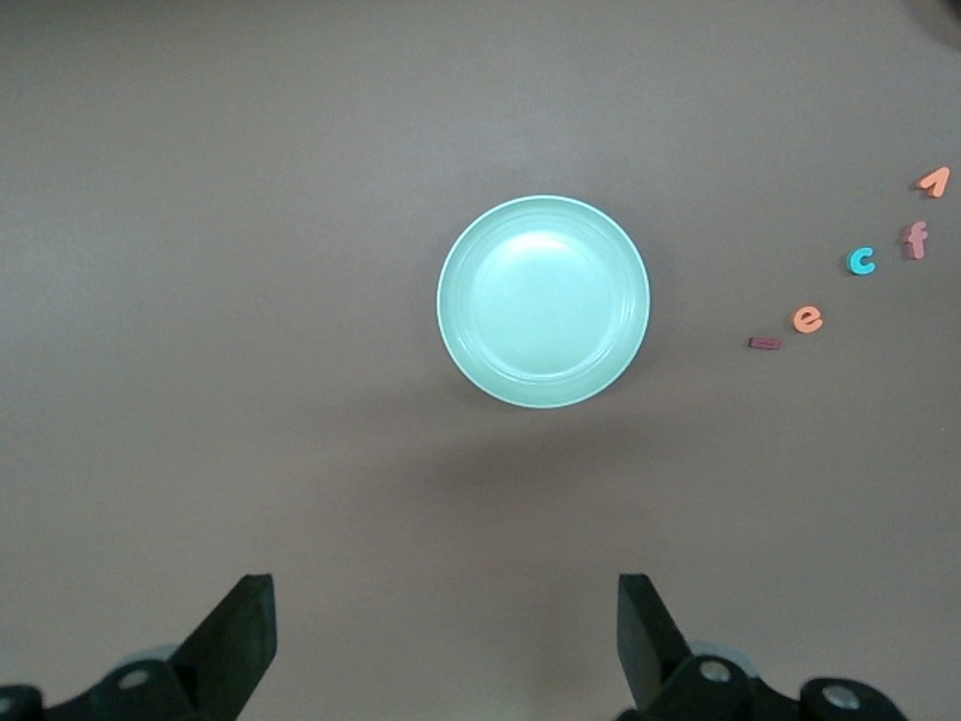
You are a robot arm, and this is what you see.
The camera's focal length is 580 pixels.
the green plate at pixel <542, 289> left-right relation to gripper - right
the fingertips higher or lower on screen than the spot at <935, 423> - lower
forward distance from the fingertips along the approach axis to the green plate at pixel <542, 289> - 40 cm
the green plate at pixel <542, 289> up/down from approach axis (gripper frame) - 10 cm up
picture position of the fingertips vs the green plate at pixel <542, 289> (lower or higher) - lower
